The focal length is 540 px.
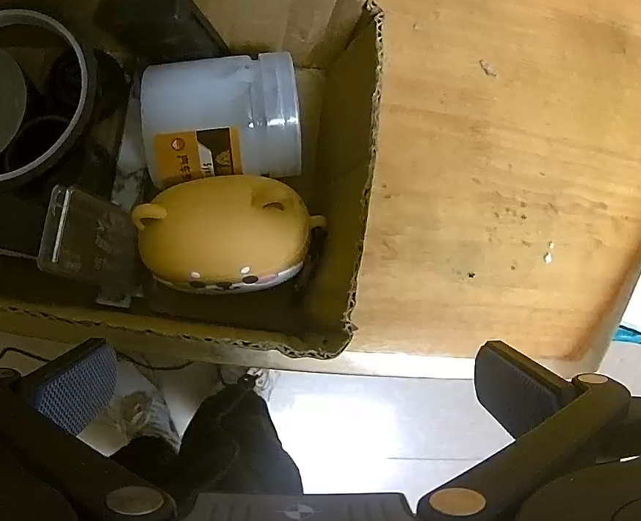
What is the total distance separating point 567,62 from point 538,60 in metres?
0.02

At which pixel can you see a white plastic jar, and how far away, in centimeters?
(223, 113), 20.3 centimeters

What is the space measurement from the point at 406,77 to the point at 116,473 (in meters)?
0.26

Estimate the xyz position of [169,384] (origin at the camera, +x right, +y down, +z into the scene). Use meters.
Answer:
(-0.261, 0.222, 0.927)

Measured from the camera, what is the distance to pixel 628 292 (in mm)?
288

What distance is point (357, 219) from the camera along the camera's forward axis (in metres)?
0.19

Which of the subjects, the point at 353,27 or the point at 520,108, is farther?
the point at 520,108

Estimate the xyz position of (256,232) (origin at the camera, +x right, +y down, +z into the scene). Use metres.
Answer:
(-0.023, -0.010, 0.202)

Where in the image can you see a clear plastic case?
[88,235]

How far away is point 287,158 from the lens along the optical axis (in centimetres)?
21.2

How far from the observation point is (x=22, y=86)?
203mm

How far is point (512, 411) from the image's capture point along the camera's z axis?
0.11 meters

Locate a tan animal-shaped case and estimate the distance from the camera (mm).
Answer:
[223,231], 200 mm

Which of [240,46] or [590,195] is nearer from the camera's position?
[240,46]

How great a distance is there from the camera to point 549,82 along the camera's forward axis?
0.943ft

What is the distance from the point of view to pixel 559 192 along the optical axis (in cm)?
28.3

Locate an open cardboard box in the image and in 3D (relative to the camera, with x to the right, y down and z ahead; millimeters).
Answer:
[363, 143], at (16, -41, 192)

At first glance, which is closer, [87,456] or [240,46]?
[87,456]

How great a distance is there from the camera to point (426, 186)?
0.892 feet

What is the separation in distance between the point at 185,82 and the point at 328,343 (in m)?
0.11

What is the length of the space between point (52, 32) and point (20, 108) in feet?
0.13
